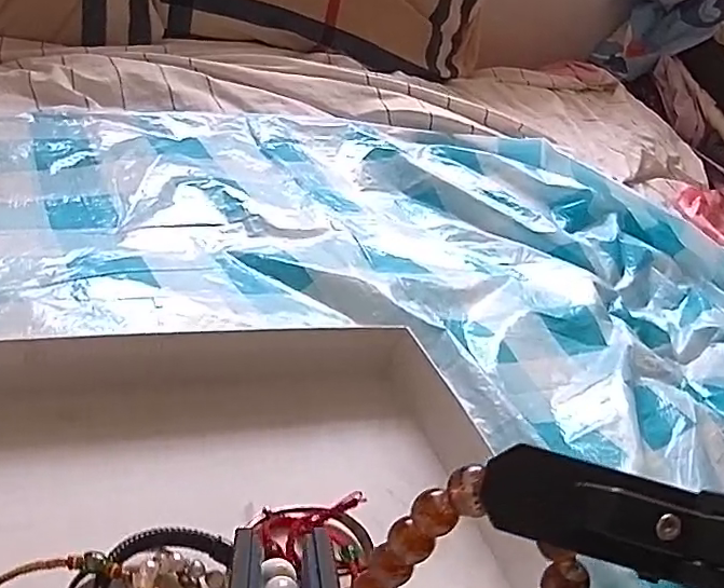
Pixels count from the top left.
How far is point (213, 46) located from point (686, 534)? In cm, please. Digits only.
Answer:
88.3
Report the depth value at the white tray at (155, 371). In cm, please. Digits only.
Answer:
32.9
Estimate the camera's range to point (549, 28). In cm, please. Digits only.
Answer:
130.0
